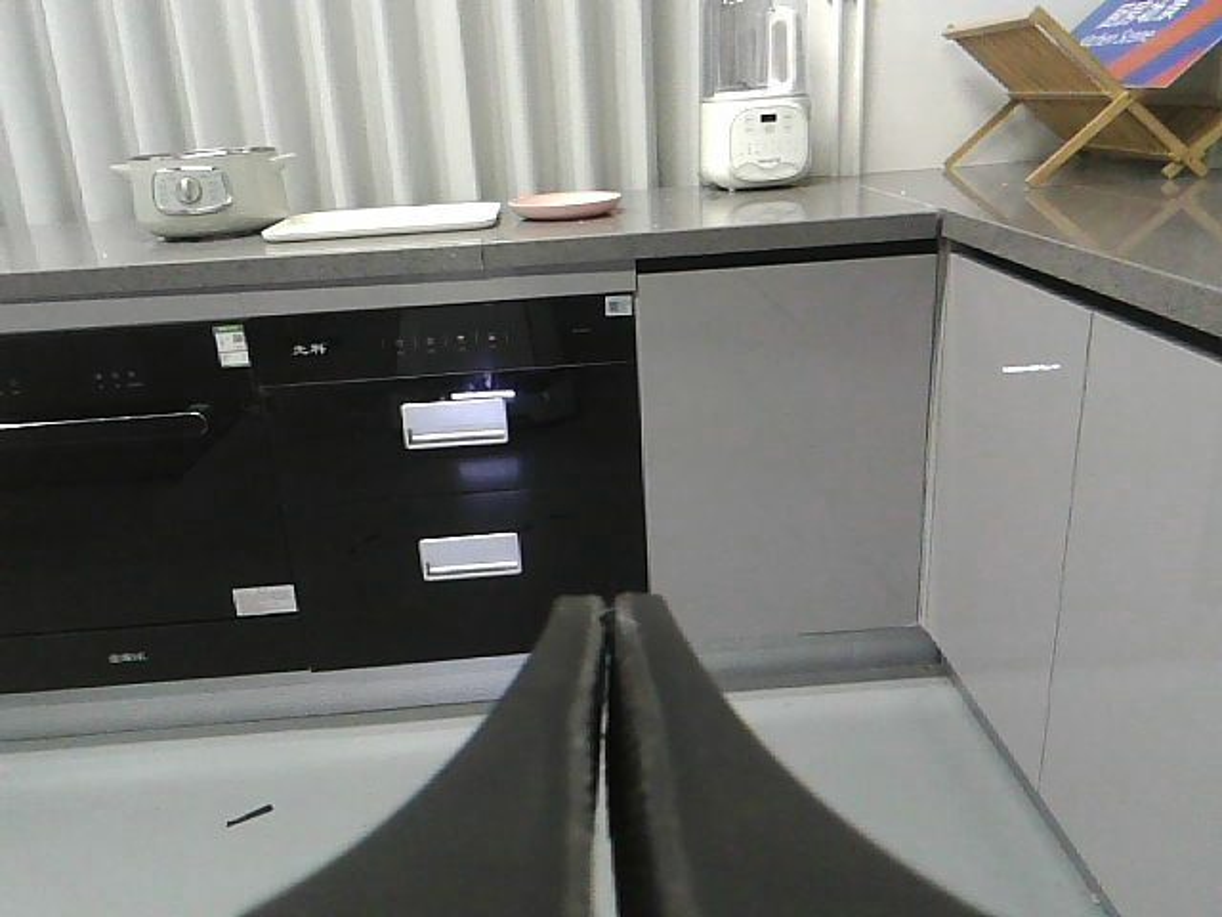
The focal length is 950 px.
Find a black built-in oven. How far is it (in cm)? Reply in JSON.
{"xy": [461, 440], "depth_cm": 150.1}
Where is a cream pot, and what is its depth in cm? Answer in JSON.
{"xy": [201, 191], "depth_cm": 152.2}
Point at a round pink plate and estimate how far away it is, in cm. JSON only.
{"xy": [558, 205], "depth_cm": 153.9}
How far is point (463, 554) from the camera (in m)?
1.573
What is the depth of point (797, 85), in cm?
176.7
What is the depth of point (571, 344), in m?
1.455
